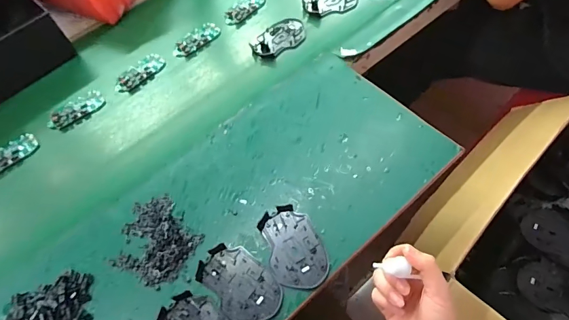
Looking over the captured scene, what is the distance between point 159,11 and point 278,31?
293 mm

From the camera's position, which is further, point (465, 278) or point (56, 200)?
point (465, 278)

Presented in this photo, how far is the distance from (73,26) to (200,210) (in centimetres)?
52.8

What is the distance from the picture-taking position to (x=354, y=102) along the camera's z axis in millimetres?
627

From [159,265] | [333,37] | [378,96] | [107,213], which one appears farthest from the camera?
[333,37]

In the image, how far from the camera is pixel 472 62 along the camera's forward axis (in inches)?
36.16

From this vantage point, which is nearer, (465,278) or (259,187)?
(259,187)

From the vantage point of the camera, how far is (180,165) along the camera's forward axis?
0.601 m

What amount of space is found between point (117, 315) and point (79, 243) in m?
0.128

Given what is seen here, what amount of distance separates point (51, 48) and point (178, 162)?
1.213 ft

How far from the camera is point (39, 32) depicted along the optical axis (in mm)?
714

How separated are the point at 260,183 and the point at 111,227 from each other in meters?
0.219

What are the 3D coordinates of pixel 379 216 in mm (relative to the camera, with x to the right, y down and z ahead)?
(134, 79, 515)

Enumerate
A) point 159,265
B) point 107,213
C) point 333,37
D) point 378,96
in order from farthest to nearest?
point 333,37 > point 378,96 > point 107,213 > point 159,265

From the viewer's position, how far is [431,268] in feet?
1.185

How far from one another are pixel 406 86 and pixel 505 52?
0.244m

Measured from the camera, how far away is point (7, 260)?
0.567m

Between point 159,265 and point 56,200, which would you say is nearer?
point 159,265

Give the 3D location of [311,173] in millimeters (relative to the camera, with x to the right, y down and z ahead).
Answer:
(41, 21, 564)

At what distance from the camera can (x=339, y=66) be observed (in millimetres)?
665

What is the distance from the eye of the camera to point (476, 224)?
0.605 metres

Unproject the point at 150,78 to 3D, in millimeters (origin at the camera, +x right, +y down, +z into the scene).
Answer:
(-247, -150, 721)

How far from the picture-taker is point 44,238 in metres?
0.567
